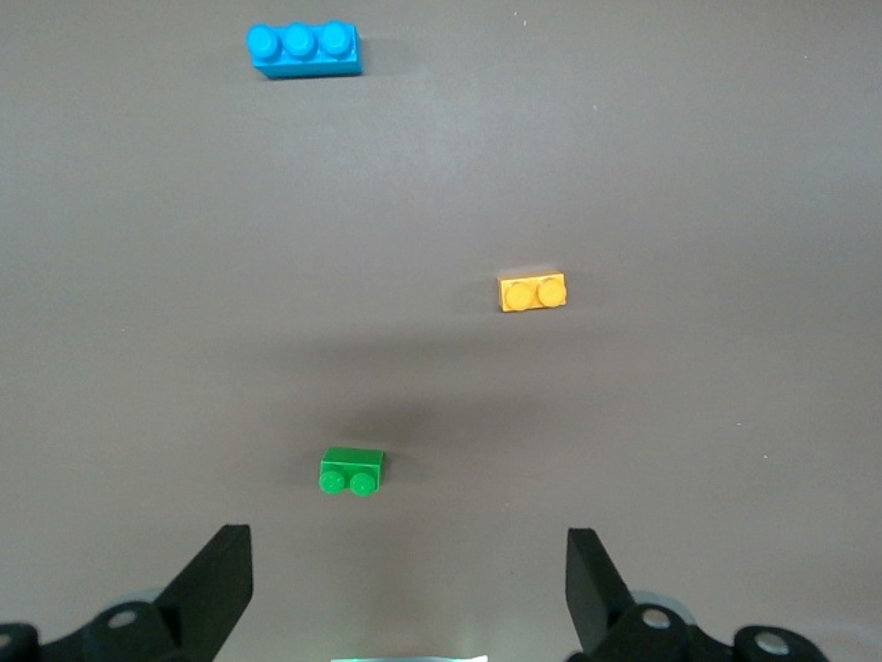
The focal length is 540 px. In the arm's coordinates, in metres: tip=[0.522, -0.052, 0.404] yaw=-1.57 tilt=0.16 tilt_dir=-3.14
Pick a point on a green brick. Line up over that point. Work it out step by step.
Green brick: at (354, 470)
Spot straight below the gripper: (434, 300)
Error right in the picture ≈ -0.089 m
Error up in the picture ≈ -0.175 m
Picture right, in the arm's axes = (cos(yaw), sin(yaw)) = (cos(-1.57), sin(-1.57)) = (0.001, -1.000)
Picture up, in the arm's axes = (-sin(yaw), cos(yaw)) = (1.000, 0.001)
Move = error right × picture right + error up × picture up = -0.089 × (0.001, -1.000) + (-0.175) × (1.000, 0.001) = (-0.175, 0.089) m
New position = tip + move = (0.522, -0.052) + (-0.175, 0.089) = (0.347, 0.037) m
Length of the move = √((-0.175)² + 0.089²) = 0.196 m
Lined up before the move (within 0.02 m)? 0.196 ≥ 0.02, so no
